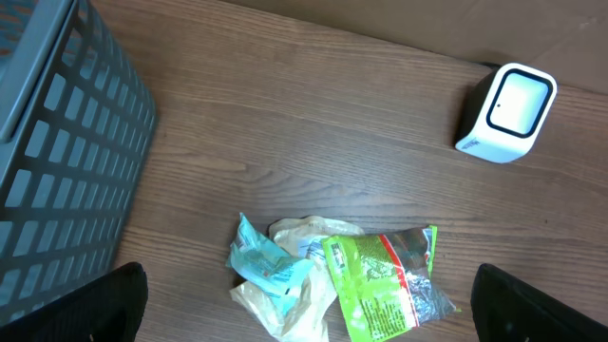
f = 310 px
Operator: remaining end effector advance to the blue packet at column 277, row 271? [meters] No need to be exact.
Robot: Approx. 0.21 meters
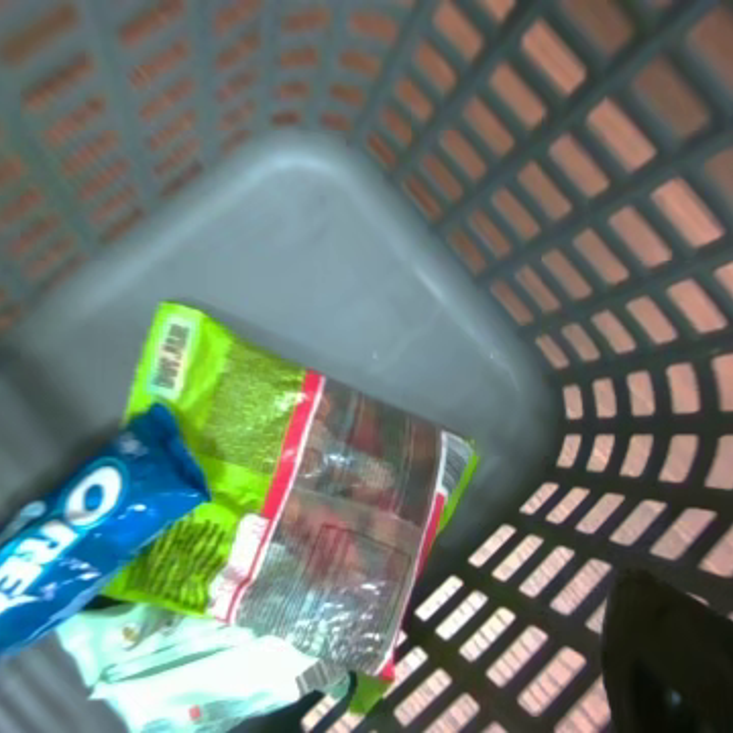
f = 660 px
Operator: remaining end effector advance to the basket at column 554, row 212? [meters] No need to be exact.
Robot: Approx. 0.20 meters
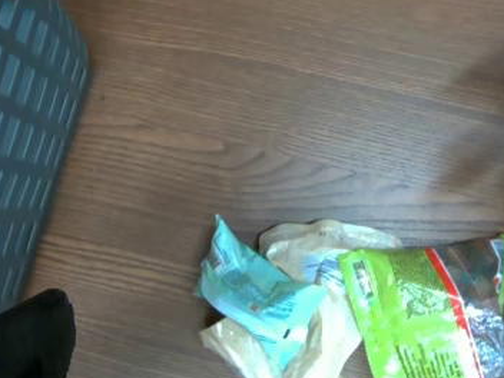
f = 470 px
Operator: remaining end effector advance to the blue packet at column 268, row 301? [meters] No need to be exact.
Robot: Approx. 0.21 meters
